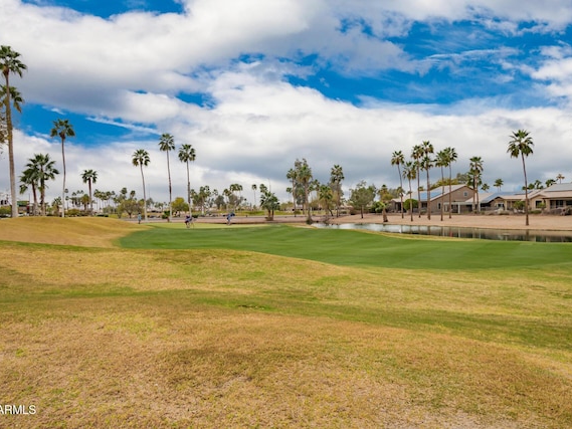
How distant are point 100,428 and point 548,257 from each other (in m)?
34.4

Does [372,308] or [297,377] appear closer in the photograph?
[297,377]

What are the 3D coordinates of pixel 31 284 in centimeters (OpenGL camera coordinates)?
(-940, -260, -1395)

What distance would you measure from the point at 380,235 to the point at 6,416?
4698cm

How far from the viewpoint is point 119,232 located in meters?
44.6

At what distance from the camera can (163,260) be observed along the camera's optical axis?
19712 mm

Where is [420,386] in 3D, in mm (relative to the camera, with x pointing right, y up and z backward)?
(2078, -2652, -5813)

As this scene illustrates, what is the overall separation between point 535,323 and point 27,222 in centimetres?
3838

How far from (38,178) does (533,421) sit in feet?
302

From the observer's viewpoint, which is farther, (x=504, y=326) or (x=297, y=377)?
(x=504, y=326)

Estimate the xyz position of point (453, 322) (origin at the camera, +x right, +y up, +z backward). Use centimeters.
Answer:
(513, -329, -1151)

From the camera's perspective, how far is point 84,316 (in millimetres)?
8881

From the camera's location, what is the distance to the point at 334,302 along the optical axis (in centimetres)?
1424

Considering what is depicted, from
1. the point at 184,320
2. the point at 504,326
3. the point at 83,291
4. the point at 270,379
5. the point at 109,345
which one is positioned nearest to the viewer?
the point at 270,379

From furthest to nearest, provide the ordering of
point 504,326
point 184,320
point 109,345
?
point 504,326, point 184,320, point 109,345

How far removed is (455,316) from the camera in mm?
12475

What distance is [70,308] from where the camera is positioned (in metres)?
9.59

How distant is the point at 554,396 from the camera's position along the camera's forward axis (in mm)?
5704

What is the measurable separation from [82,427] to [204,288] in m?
10.8

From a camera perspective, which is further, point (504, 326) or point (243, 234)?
point (243, 234)

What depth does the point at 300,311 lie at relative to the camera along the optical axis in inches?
455

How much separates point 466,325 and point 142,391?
30.8 ft

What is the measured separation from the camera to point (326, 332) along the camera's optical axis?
27.1ft
